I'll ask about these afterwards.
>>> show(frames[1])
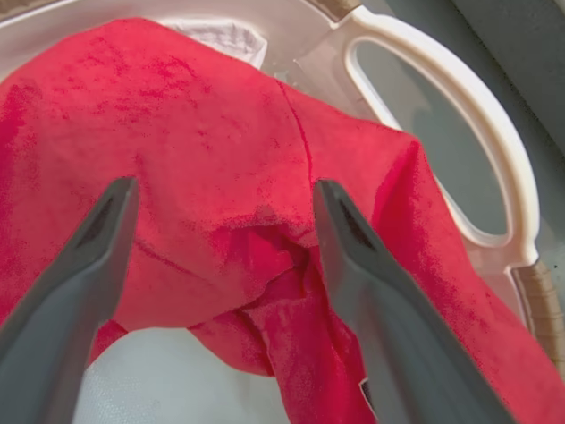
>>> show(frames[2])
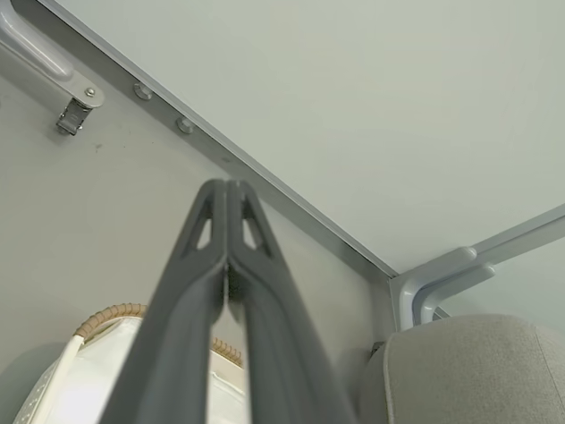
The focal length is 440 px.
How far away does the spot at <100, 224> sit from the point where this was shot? 58.3 cm or so.
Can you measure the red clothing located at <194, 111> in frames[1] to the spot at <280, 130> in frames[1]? They're about 3.0 cm apart.
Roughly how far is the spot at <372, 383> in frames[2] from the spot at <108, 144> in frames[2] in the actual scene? Just about 55.9 cm.
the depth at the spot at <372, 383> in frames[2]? The spot at <372, 383> in frames[2] sits about 73.2 cm away.
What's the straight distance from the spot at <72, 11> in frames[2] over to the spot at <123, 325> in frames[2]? 50.0 cm
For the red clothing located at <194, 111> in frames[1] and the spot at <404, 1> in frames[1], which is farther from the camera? The spot at <404, 1> in frames[1] is farther.
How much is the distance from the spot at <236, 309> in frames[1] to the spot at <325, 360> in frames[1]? I get 4.1 cm.
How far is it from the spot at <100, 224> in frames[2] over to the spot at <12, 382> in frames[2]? Approximately 22.5 cm.
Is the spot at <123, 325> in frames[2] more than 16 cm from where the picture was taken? Yes
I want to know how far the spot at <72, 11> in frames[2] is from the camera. Close to 60.8 cm.
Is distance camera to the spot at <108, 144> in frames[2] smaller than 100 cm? Yes
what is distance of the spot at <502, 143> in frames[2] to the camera About 74.1 cm.
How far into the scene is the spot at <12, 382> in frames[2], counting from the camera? 42.5 cm from the camera.
